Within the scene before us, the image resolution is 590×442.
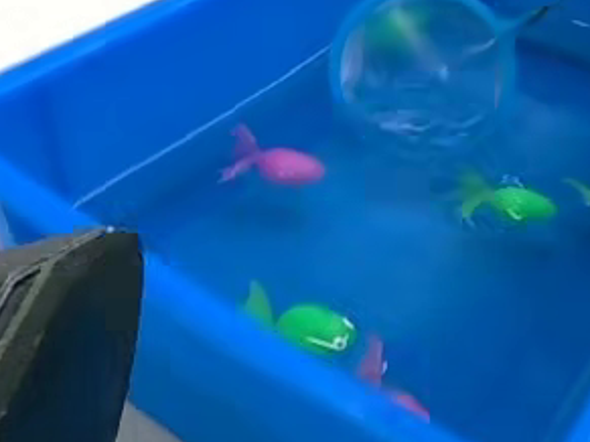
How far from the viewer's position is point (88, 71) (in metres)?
0.249

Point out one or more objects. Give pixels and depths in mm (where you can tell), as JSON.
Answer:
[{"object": "small fish", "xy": [305, 327]}, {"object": "tub", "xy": [224, 138], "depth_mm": 301}]

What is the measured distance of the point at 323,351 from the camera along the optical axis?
0.235 meters

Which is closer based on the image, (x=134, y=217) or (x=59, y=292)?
(x=59, y=292)

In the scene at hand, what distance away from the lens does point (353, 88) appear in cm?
31.5

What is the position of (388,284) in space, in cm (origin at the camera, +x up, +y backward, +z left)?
(-2.1, -26.1, -3.1)

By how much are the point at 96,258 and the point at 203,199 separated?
0.687 feet

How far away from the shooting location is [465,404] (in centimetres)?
22.6

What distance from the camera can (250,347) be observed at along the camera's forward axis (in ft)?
0.532

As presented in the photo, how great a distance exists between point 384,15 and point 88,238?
0.829 feet

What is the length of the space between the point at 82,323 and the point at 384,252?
0.202 metres

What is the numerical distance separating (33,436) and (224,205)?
0.226 metres

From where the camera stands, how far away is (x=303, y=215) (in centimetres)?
28.5

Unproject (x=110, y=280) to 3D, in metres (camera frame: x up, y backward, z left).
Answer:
(-0.007, -0.087, 0.020)

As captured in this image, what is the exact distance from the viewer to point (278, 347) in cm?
16.2

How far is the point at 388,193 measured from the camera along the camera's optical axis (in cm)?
29.3
